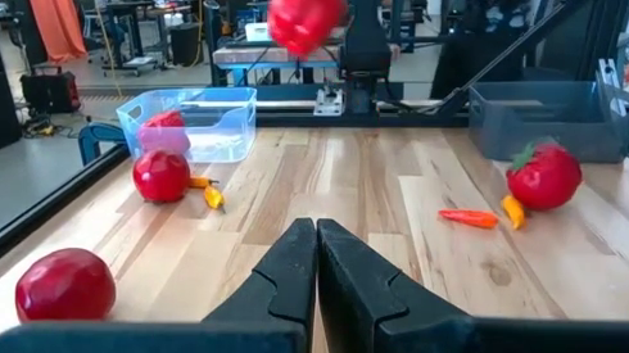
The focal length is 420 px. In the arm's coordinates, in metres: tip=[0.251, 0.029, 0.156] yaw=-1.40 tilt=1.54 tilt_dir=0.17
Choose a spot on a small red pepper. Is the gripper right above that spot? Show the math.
Small red pepper: pixel (480, 220)
Going straight down, the gripper lands: below the image
Error right in the image ≈ 0.183 m
Error up in the image ≈ 0.278 m
Image right, in the arm's axes = (cos(yaw), sin(yaw)) = (cos(-1.40), sin(-1.40)) = (0.170, -0.985)
Image up, in the arm's axes = (-sin(yaw), cos(yaw)) = (0.985, 0.170)
Move = error right × image right + error up × image up = 0.183 × (0.170, -0.985) + 0.278 × (0.985, 0.170) = (0.305, -0.133) m
New position = tip + move = (0.251, 0.029) + (0.305, -0.133) = (0.556, -0.104) m
Distance to move = √(0.305² + (-0.133)²) = 0.333 m
Lined up (within 0.02 m)? 0.333 ≥ 0.02, so no
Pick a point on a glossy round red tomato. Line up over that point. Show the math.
Glossy round red tomato: pixel (307, 4)
Going straight down, the gripper lands: below the image
Error right in the image ≈ 0.020 m
Error up in the image ≈ 0.370 m
Image right, in the arm's axes = (cos(yaw), sin(yaw)) = (cos(-1.40), sin(-1.40)) = (0.170, -0.985)
Image up, in the arm's axes = (-sin(yaw), cos(yaw)) = (0.985, 0.170)
Move = error right × image right + error up × image up = 0.020 × (0.170, -0.985) + 0.370 × (0.985, 0.170) = (0.368, 0.043) m
New position = tip + move = (0.251, 0.029) + (0.368, 0.043) = (0.619, 0.072) m
Distance to move = √(0.368² + 0.043²) = 0.371 m
Lined up before the move (within 0.02 m)? 0.371 ≥ 0.02, so no
